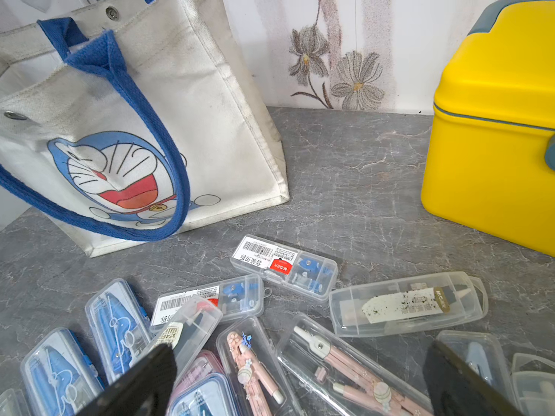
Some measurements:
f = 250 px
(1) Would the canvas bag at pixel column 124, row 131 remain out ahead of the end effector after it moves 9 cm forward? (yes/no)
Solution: yes
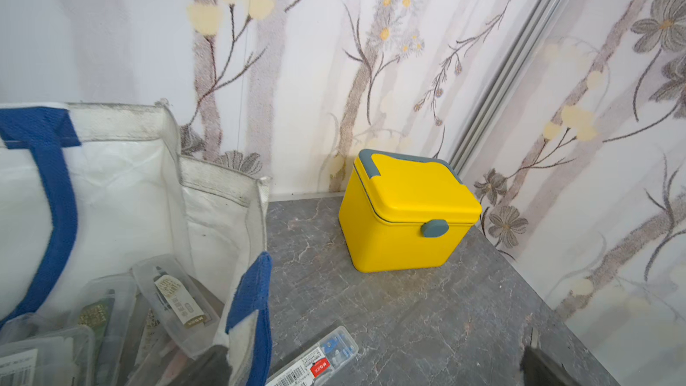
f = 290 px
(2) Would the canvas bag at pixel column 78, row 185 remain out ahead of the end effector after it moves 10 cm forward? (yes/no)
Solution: yes
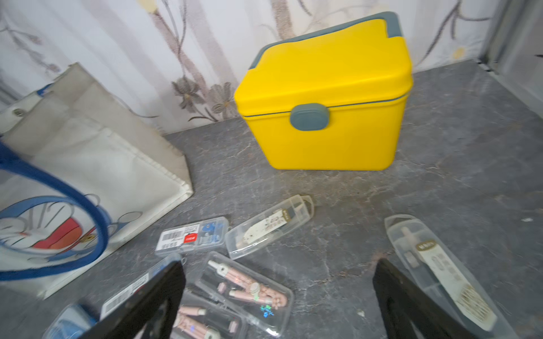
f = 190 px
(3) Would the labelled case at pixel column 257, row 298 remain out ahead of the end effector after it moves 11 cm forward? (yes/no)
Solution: no
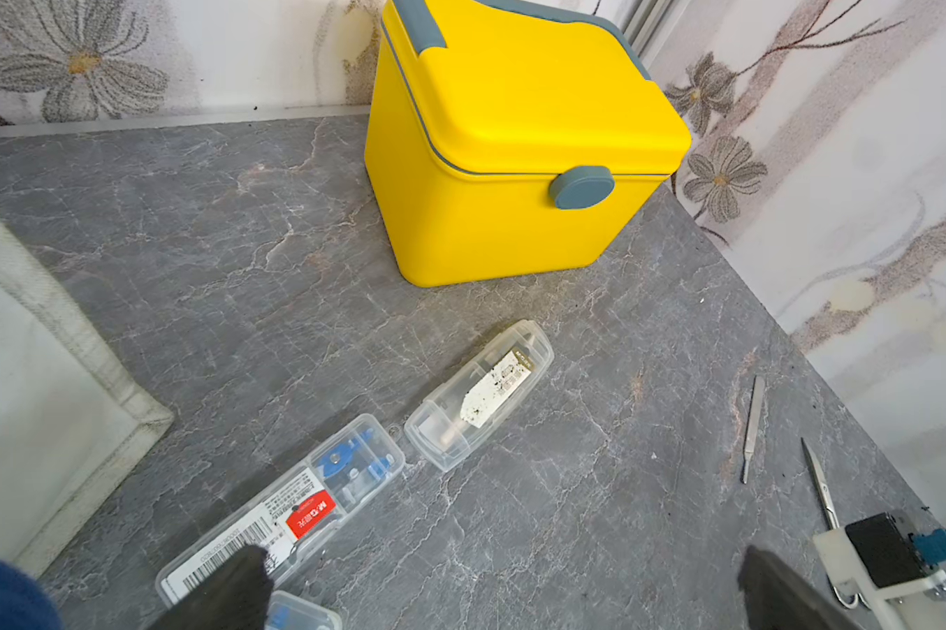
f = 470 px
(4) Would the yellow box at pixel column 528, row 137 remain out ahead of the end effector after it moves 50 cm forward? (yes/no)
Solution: no
